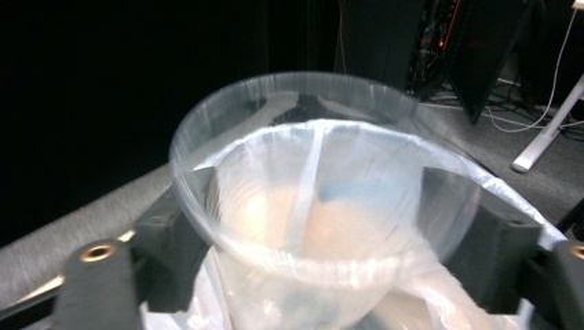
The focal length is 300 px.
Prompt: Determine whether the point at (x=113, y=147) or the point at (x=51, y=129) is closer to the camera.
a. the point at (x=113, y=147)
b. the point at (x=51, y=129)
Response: b

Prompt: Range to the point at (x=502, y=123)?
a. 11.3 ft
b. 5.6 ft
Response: b

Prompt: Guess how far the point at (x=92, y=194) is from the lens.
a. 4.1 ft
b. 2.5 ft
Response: a

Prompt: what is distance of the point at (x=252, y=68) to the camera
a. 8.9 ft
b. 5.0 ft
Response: b

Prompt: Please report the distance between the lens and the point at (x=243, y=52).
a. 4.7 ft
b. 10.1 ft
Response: a

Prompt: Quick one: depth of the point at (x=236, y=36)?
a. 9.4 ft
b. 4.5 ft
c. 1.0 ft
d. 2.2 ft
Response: b

